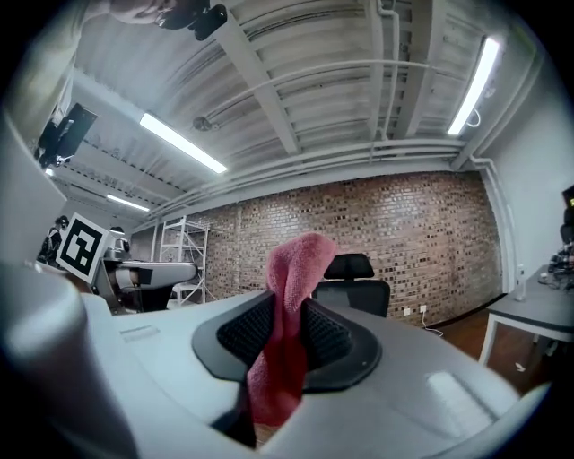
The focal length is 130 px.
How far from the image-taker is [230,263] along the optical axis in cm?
223.6

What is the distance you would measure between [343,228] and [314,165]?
96.2 cm

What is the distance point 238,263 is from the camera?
7.172 ft

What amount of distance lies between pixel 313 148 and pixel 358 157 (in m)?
0.759

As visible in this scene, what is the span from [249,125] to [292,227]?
1.582 m

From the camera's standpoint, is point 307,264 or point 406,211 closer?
point 307,264

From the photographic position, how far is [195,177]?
250.0cm

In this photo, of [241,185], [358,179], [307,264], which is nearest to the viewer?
[307,264]

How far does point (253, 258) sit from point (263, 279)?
1.217ft

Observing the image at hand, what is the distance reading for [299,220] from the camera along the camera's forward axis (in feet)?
6.614

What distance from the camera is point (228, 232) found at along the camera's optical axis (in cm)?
242.3

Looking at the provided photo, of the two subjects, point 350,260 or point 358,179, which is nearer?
point 350,260

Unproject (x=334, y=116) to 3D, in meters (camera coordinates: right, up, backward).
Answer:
(0.609, 1.403, -1.433)

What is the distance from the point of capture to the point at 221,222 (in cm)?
254.3

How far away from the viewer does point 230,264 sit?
2.234 meters

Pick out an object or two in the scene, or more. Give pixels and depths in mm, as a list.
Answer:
- pink cloth [300, 263]: 100 mm

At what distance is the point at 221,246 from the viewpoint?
2.406 m

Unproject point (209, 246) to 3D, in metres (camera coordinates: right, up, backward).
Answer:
(-1.619, -0.470, -2.509)
